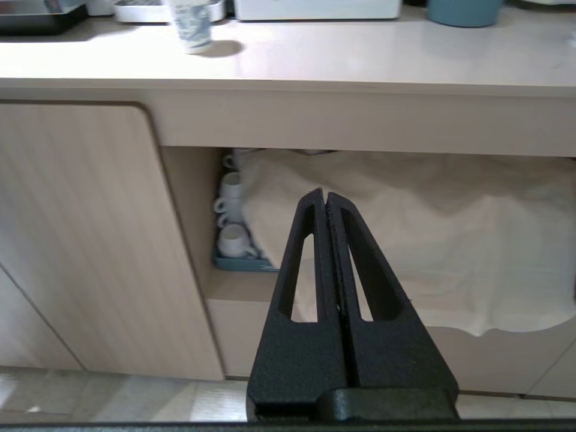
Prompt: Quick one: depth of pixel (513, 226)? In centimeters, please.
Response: Looks like 76 cm.

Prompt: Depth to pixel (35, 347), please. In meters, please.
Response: I'd estimate 1.04 m.

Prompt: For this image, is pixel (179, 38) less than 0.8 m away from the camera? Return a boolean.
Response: True

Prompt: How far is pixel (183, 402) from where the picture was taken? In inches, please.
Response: Approximately 42 in.

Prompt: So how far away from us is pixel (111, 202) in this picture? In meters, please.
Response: Roughly 0.65 m.

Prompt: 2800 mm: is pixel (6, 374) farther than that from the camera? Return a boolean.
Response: False

